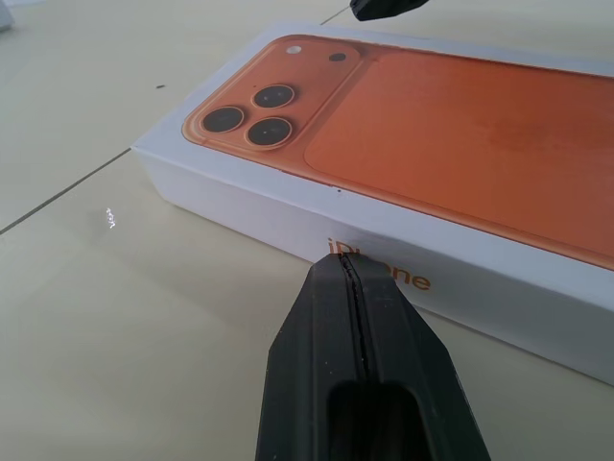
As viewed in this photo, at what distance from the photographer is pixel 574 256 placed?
0.078 metres

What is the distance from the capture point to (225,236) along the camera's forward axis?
0.134 m

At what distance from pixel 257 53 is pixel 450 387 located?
0.465ft

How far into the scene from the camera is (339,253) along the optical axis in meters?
0.103

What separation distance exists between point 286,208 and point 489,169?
5.4cm

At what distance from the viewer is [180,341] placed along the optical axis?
0.106 m

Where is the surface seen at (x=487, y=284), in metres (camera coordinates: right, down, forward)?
(0.040, 0.012, 0.083)

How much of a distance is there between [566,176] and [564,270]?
0.031m

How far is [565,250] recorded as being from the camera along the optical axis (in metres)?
0.080

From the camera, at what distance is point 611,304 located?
72mm

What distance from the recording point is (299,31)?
6.35 inches

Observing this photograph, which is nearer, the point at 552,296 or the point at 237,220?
the point at 552,296

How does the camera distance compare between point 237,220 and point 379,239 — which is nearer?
point 379,239

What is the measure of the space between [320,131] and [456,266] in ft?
0.185

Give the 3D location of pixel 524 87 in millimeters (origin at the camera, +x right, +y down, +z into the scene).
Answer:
(69, -46, 119)

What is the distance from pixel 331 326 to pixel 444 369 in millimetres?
19

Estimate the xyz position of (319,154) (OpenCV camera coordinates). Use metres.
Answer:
(0.004, -0.022, 0.107)

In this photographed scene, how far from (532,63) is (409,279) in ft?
0.299

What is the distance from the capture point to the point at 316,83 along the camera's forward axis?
0.131 metres

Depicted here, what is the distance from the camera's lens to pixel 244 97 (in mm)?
131
